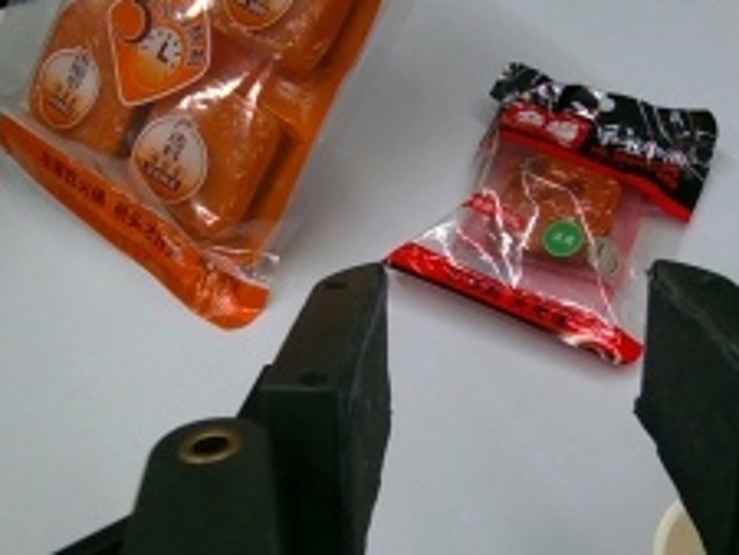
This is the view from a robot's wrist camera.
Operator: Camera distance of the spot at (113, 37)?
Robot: approximately 322mm
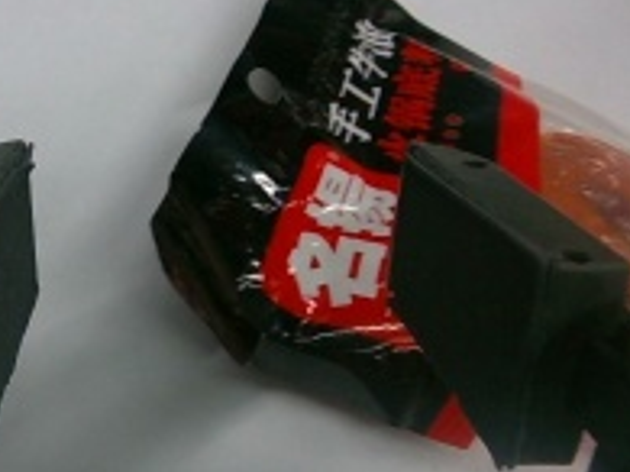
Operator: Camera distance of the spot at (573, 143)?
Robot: approximately 165mm
